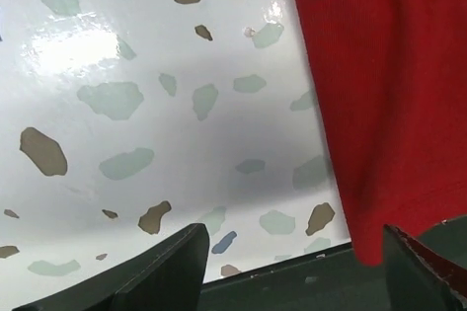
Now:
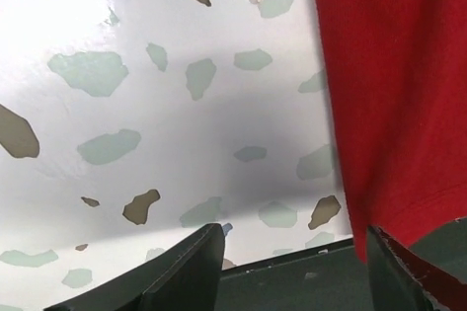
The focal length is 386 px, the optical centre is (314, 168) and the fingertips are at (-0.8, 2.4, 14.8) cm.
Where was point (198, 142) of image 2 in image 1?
[204, 157]
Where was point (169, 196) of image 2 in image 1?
[179, 207]
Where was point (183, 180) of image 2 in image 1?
[191, 192]
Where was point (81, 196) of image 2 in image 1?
[102, 209]
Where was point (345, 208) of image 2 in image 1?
[341, 212]
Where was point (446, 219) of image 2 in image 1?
[435, 221]
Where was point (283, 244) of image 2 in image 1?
[284, 250]
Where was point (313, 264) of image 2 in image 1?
[312, 268]
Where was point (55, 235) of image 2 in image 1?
[79, 246]
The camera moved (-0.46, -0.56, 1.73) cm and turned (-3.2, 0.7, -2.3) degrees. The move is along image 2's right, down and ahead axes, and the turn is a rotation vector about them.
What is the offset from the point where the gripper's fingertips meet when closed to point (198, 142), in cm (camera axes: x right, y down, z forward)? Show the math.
Same point in image 1: (204, 157)
Lens distortion: small
Corrected for the turn = (204, 157) rotated by (3.2, -0.7, 2.3) degrees = (199, 131)
Disparity in y = 131 - 142 = -11 px
Pixels from centre = 131 - 168 = -37 px
Depth = (focal length * move down - pixels from centre * move ahead) / disparity = (386 * (-0.56) - (-37) * 1.73) / (-11) = (-216.16 - (-64.01)) / (-11) = -152.15 / (-11) = 13.8 cm
Right of the camera = (x - centre x) * depth / focal length = (198 - 314) * 13.8 / 386 = -4.1 cm
Down from the camera = (y - centre y) * depth / focal length = (142 - 168) * 13.8 / 386 = -0.9 cm
Offset = (right, down, depth) - fingertips = (-4.1, -0.9, 13.8) - (-0.8, 2.4, 14.8) = (-3.3, -3.3, -1.0) cm
Between the fingers? no
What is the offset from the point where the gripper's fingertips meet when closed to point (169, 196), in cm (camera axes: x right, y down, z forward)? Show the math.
Same point in image 1: (179, 207)
Lens distortion: small
Corrected for the turn = (179, 207) rotated by (3.2, -0.7, 2.3) degrees = (173, 180)
Disparity in y = 180 - 196 = -16 px
Pixels from centre = 180 - 168 = 12 px
Depth = (focal length * move down - pixels from centre * move ahead) / disparity = (386 * (-0.56) - 12 * 1.73) / (-16) = (-216.16 - 20.76) / (-16) = -236.92 / (-16) = 14.8 cm
Right of the camera = (x - centre x) * depth / focal length = (169 - 314) * 14.8 / 386 = -5.6 cm
Down from the camera = (y - centre y) * depth / focal length = (196 - 168) * 14.8 / 386 = 1.1 cm
Offset = (right, down, depth) - fingertips = (-5.6, 1.1, 14.8) - (-0.8, 2.4, 14.8) = (-4.8, -1.3, 0.0) cm
Between the fingers? maybe
